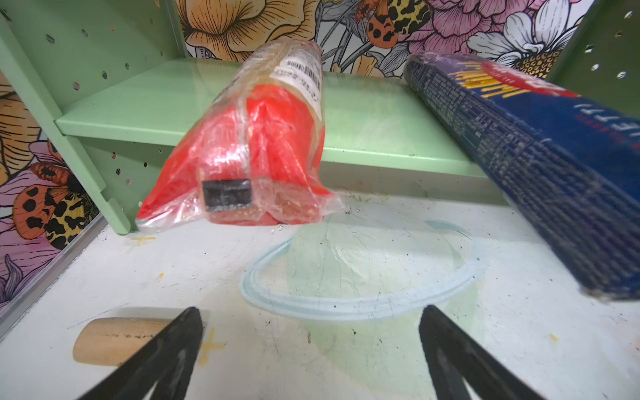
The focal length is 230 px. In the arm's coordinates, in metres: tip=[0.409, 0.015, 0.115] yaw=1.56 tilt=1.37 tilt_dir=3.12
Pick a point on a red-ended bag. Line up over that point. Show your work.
Red-ended bag: at (238, 175)
Spot straight below the gripper: (299, 394)
Error right in the image ~ -0.029 m
Error up in the image ~ 0.027 m
Image right, in the arm's axes = (cos(yaw), sin(yaw)) = (cos(1.56), sin(1.56)) = (0.011, 1.000)
Image up, in the arm's axes = (-sin(yaw), cos(yaw)) = (-1.000, 0.011)
Move = error right * image right + error up * image up = -0.029 * (0.011, 1.000) + 0.027 * (-1.000, 0.011) = (-0.027, -0.029) m
New position = tip + move = (0.409, 0.015) + (-0.027, -0.029) = (0.382, -0.014) m
Length of the move = sqrt((-0.027)**2 + (-0.029)**2) = 0.040 m
Lined up before moving (within 0.02 m)? 0.040 >= 0.02, so no
